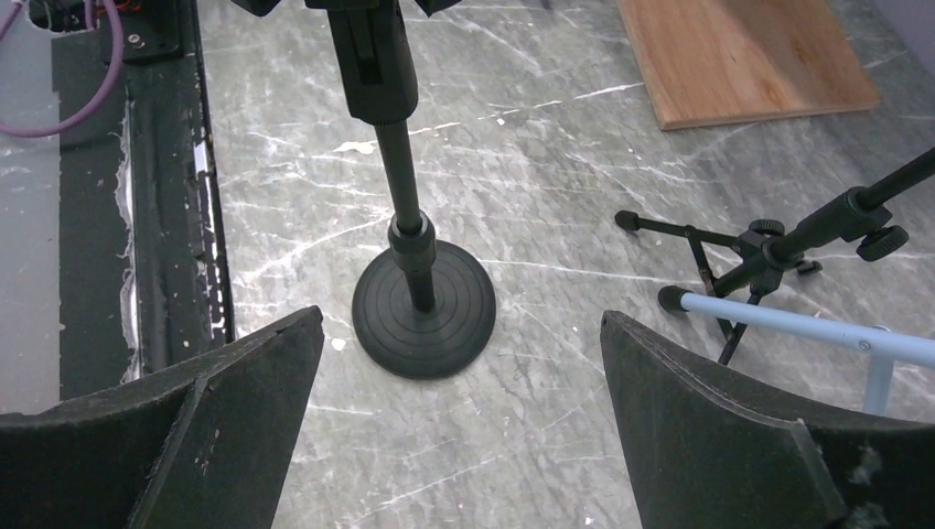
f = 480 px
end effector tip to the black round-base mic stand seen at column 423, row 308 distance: 20.5 centimetres
